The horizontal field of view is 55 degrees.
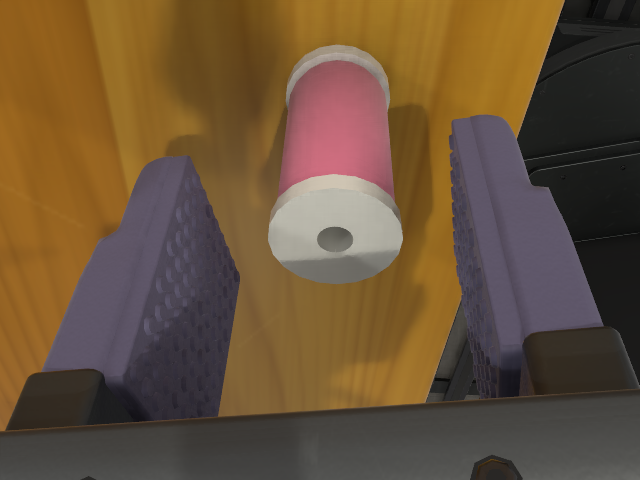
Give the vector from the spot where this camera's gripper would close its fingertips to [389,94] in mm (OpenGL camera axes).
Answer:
(15, 30, -26)

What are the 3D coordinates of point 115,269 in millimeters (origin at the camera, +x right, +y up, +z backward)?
(-33, -5, -100)

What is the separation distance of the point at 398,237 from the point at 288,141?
0.03 metres

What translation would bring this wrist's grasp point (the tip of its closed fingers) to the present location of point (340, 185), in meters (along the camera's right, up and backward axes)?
(0.001, 0.003, 0.017)

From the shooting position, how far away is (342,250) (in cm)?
12.5

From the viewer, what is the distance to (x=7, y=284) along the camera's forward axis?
0.728 ft

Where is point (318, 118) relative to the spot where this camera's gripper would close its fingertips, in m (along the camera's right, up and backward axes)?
(-0.003, 0.019, -0.001)

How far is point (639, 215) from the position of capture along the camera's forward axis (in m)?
0.88

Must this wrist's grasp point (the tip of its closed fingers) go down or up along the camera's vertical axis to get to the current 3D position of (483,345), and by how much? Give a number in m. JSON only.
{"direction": "down", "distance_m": 0.023}

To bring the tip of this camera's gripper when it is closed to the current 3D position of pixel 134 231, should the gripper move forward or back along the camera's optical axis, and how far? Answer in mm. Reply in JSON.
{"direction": "back", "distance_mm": 25}

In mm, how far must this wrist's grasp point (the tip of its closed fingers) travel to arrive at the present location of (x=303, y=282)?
88

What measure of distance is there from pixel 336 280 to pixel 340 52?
57 mm

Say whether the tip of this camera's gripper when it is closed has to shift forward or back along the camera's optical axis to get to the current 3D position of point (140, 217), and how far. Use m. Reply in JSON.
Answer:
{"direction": "back", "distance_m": 0.022}

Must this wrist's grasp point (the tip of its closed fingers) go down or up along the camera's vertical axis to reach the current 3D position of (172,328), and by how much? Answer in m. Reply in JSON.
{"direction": "down", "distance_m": 0.022}

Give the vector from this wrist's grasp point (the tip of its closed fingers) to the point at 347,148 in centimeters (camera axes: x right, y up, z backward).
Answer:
(0.3, 1.2, 0.7)

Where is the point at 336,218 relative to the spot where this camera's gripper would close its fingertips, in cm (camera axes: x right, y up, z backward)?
(0.1, -0.3, 1.2)

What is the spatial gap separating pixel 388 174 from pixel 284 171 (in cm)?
2.2

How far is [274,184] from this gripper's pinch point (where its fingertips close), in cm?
5.7

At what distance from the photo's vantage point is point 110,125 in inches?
6.76

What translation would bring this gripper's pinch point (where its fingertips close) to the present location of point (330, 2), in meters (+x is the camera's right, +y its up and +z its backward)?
(0.000, 0.049, -0.014)
